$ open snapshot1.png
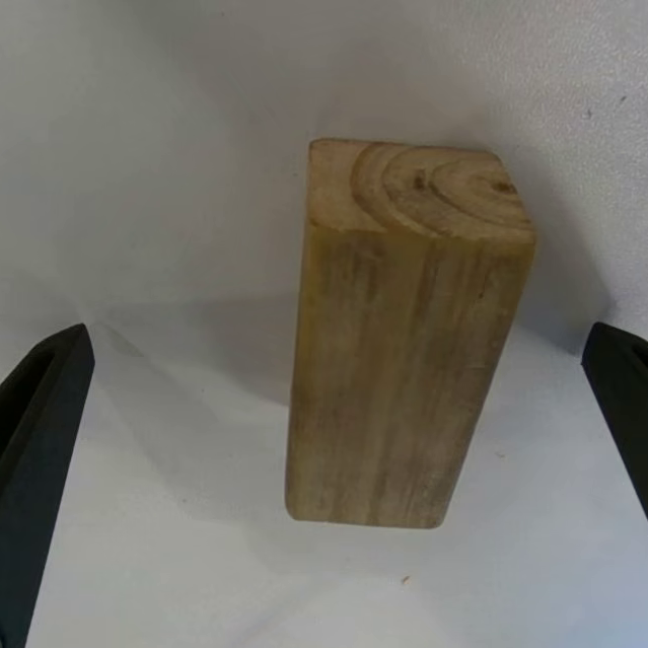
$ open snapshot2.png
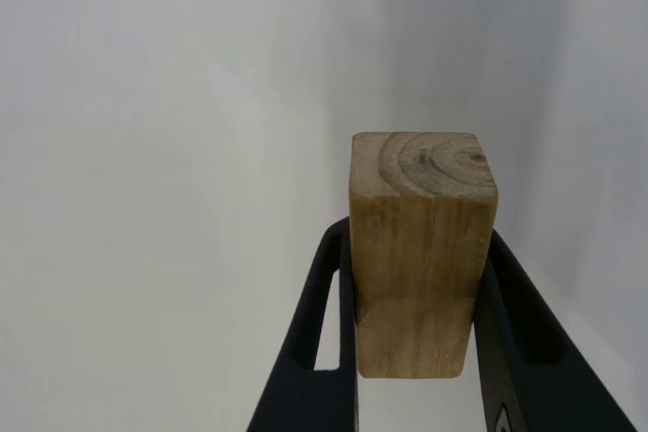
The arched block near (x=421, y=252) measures 2.9 cm across.
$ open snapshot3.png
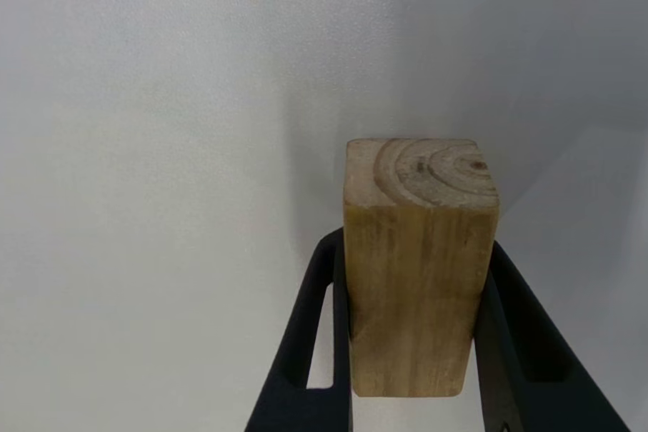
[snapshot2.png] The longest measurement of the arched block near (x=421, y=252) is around 6.4 cm.
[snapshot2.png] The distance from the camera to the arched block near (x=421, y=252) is 9.4 cm.
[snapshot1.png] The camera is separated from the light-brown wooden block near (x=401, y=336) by 9.0 cm.
